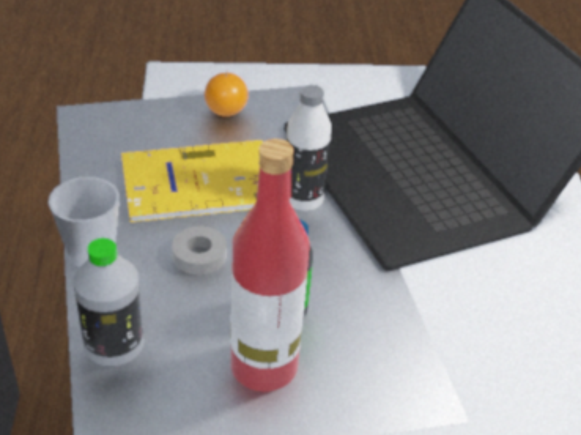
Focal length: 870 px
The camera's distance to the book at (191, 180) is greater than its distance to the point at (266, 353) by 11.5 inches.
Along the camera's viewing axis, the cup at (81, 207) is 42.7 inches out.
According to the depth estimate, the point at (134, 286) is 35.9 inches from the camera.
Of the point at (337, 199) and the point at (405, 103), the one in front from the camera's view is the point at (337, 199).
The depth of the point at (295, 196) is 46.0 inches.
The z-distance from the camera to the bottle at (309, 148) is 43.8 inches.
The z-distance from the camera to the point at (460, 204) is 46.7 inches.
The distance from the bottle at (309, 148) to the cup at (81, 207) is 11.7 inches.
